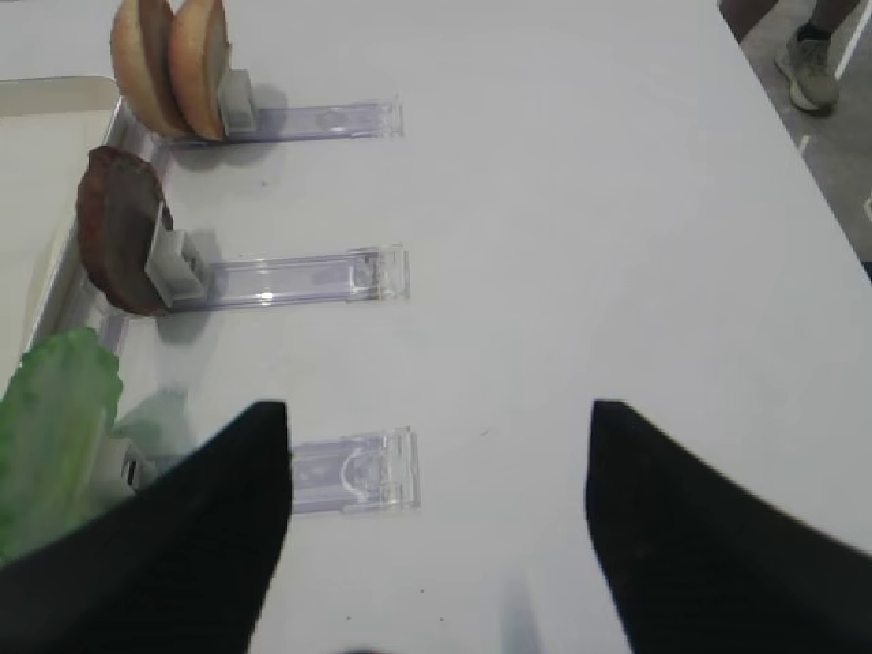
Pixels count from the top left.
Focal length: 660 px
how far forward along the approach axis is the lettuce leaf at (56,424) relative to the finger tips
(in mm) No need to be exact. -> ~130 mm
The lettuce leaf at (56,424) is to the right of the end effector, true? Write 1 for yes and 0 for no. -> 0
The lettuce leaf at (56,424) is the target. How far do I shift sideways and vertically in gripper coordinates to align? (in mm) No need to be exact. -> left: 153 mm, then down: 76 mm
